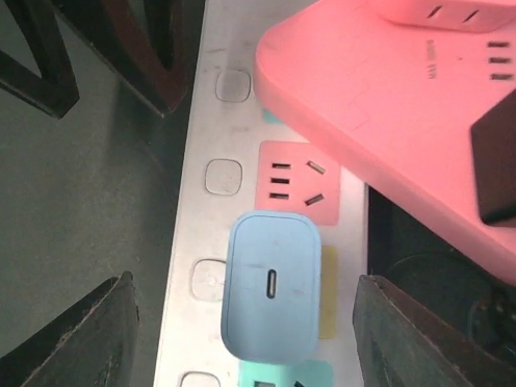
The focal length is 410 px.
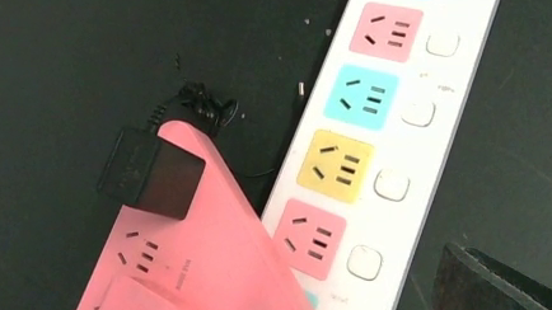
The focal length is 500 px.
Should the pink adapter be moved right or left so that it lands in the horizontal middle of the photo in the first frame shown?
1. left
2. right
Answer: 1
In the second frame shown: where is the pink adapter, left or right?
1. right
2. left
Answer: 2
